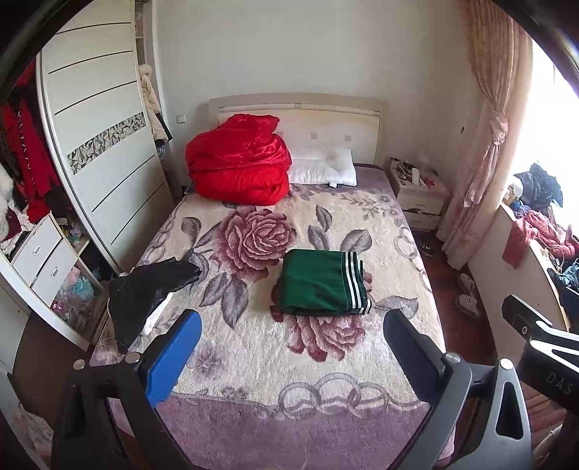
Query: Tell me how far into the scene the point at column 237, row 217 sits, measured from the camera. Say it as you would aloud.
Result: Four feet.
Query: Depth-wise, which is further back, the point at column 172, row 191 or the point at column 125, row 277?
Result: The point at column 172, row 191.
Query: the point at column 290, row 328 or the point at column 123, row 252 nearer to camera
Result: The point at column 290, row 328.
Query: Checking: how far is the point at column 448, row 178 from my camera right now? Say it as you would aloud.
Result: Five feet.
